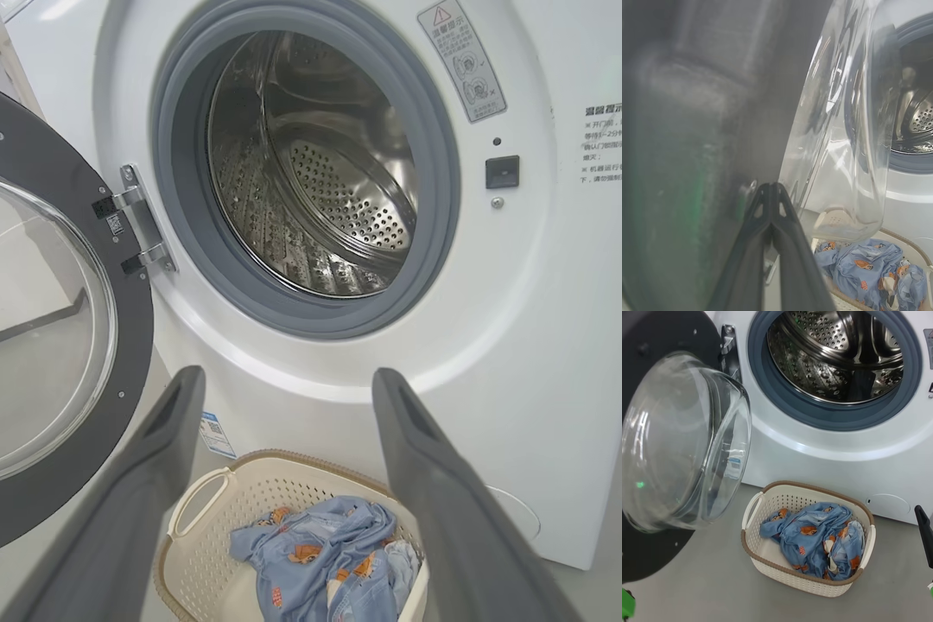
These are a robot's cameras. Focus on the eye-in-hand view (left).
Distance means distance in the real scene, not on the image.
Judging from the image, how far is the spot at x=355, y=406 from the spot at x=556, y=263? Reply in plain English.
The 3D distance between the spot at x=355, y=406 and the spot at x=556, y=263 comes to 10.1 inches.
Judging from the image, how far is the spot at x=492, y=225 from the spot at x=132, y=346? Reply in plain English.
The 3D distance between the spot at x=492, y=225 and the spot at x=132, y=346 comes to 15.9 inches.
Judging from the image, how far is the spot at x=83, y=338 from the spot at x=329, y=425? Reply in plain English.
The 3D distance between the spot at x=83, y=338 and the spot at x=329, y=425 comes to 12.0 inches.
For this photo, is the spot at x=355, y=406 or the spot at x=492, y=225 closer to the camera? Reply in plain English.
Of the two, the spot at x=355, y=406 and the spot at x=492, y=225, the one nearest the camera is the spot at x=492, y=225.
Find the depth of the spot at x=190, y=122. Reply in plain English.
The distance between the lens and the spot at x=190, y=122 is 17.0 inches.
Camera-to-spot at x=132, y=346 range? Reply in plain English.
The distance between the lens and the spot at x=132, y=346 is 19.7 inches.
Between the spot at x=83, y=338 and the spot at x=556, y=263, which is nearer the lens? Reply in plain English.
Checking the spot at x=556, y=263 against the spot at x=83, y=338, the one with less depth is the spot at x=556, y=263.
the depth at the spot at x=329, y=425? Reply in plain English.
The camera is separated from the spot at x=329, y=425 by 20.5 inches.
